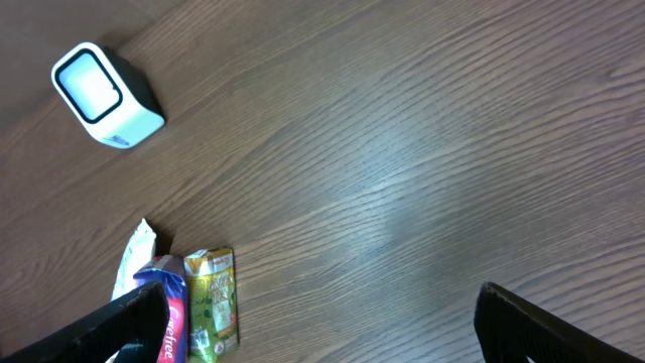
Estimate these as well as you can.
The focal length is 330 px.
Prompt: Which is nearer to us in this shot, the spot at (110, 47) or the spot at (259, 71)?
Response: spot at (259, 71)

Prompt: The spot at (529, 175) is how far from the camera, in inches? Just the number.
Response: 14.1

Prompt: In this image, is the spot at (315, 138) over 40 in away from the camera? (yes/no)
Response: no

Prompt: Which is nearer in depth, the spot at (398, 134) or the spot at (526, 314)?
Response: spot at (526, 314)

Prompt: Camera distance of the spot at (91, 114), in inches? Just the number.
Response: 17.6

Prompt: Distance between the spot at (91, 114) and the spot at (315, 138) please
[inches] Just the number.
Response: 12.3

